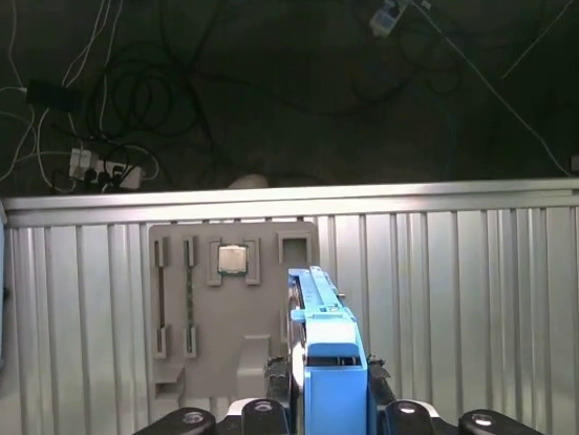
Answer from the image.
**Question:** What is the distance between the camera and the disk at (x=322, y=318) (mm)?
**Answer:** 159 millimeters

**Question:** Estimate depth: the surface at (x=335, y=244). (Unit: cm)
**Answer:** 52.6 centimeters

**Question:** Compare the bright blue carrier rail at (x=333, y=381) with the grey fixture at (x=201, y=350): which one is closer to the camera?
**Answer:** the bright blue carrier rail

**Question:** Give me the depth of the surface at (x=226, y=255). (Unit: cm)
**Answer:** 50.5 centimeters

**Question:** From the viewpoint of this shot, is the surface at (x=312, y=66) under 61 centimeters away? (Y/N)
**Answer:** N

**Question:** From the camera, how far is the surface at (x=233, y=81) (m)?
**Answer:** 1.322 meters

